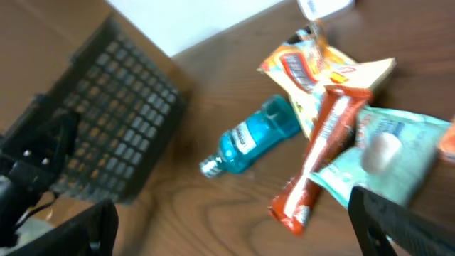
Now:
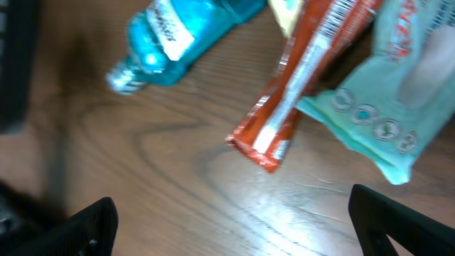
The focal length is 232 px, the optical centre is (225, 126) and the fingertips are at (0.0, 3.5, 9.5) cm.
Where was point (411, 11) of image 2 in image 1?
[363, 125]
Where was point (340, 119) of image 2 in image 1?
[332, 182]
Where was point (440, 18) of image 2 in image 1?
[379, 128]
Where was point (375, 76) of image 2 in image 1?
[349, 157]
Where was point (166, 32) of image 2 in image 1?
[240, 139]
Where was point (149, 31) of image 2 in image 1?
[231, 138]
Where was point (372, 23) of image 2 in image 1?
[354, 134]
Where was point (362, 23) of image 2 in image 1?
[342, 132]
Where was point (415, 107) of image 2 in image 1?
[375, 174]
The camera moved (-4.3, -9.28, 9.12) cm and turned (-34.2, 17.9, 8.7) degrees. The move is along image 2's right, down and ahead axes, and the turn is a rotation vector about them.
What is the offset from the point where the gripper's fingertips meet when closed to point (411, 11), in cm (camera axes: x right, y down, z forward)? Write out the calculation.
Match in image 1: (363, 125)
Lens distortion: small
With the camera's turn undone = (363, 125) rotated by (34.2, -17.9, -8.7) degrees = (282, -42)
Parallax in x = 282 - 411 = -129 px
Pixels from centre = 282 - 225 = 57 px
Depth = (focal length × move right - pixels from centre × move ahead) / parallax = (232 × (-4.3) - 57 × 9.12) / (-129) = (-997.6 - 519.84) / (-129) = -1517.44 / (-129) = 11.8 cm
Right of the camera = (x - centre x) × depth / focal length = (411 - 225) × 11.8 / 232 = 9.5 cm
Down from the camera = (y - centre y) × depth / focal length = (11 - 126) × 11.8 / 232 = -5.8 cm
Offset = (right, down, depth) - fingertips = (9.5, -5.8, 11.8) - (0.0, 3.5, 9.5) = (9.5, -9.3, 2.3) cm
Is that point where the fingertips would close? no
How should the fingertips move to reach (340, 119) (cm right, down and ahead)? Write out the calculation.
Match in image 1: (332, 182)
Lens distortion: small
With the camera's turn undone = (332, 182) rotated by (34.2, -17.9, -8.7) degrees = (251, 28)
Parallax in y = 28 - 119 = -91 px
Pixels from centre = 28 - 126 = -98 px
Depth = (focal length × move down - pixels from centre × move ahead) / parallax = (232 × (-9.28) - (-98) × 9.12) / (-91) = (-2152.96 - (-893.76)) / (-91) = -1259.2 / (-91) = 13.8 cm
Right of the camera = (x - centre x) × depth / focal length = (340 - 225) × 13.8 / 232 = 6.8 cm
Down from the camera = (y - centre y) × depth / focal length = (119 - 126) × 13.8 / 232 = -0.4 cm
Offset = (right, down, depth) - fingertips = (6.8, -0.4, 13.8) - (0.0, 3.5, 9.5) = (6.8, -3.9, 4.3) cm
Is that point where the fingertips would close? no
